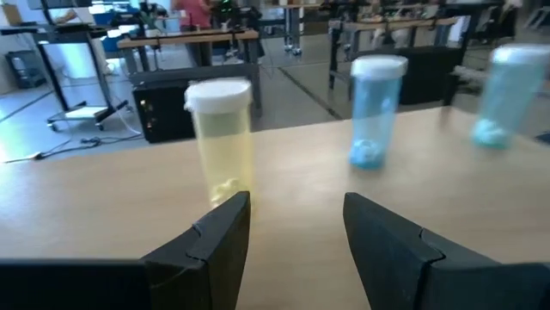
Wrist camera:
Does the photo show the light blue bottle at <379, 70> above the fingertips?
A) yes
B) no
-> A
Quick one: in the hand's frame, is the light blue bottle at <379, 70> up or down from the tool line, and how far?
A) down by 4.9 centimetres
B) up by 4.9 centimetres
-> B
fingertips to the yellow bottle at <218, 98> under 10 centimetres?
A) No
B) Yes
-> B
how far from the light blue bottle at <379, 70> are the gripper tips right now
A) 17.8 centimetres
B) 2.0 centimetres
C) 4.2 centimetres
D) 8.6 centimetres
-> D
